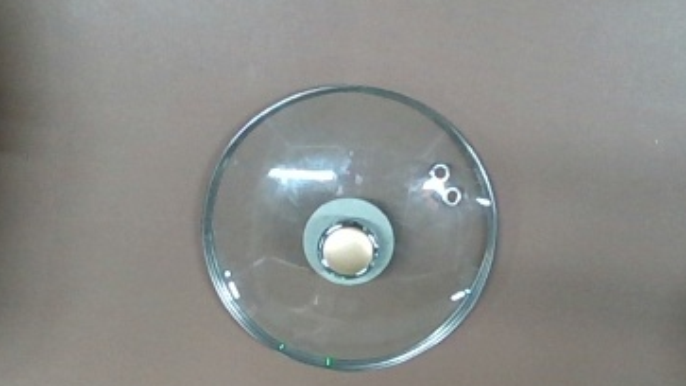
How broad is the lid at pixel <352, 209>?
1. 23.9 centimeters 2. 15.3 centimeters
1. 23.9 centimeters

